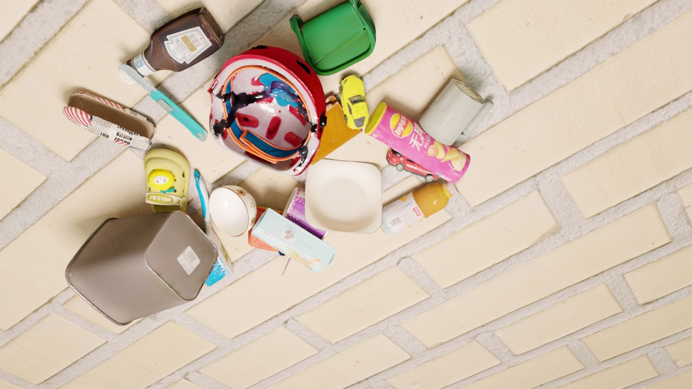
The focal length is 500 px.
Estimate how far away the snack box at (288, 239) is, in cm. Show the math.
Edges: (258, 219), (329, 263)
True size across the line of sight ≈ 17.8 cm
Size in pixels = √((329 - 258)² + (263 - 219)²) = 84 px
Distance = focal length · true size / size in pixels = 500 · 17.8 / 84 = 106.0 cm
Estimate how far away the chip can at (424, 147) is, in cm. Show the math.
Edges: (370, 115), (464, 173)
True size across the line of sight ≈ 21.9 cm
Size in pixels = √((464 - 370)² + (173 - 115)²) = 110 px
Distance = focal length · true size / size in pixels = 500 · 21.9 / 110 = 99.5 cm
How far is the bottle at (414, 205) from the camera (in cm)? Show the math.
Edges: (381, 227), (455, 189)
True size across the line of sight ≈ 18.8 cm
Size in pixels = √((455 - 381)² + (227 - 189)²) = 83 px
Distance = focal length · true size / size in pixels = 500 · 18.8 / 83 = 113.3 cm
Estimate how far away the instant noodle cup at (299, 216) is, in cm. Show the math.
Edges: (285, 206), (326, 231)
True size across the line of sight ≈ 10.6 cm
Size in pixels = √((326 - 285)² + (231 - 206)²) = 48 px
Distance = focal length · true size / size in pixels = 500 · 10.6 / 48 = 110.4 cm
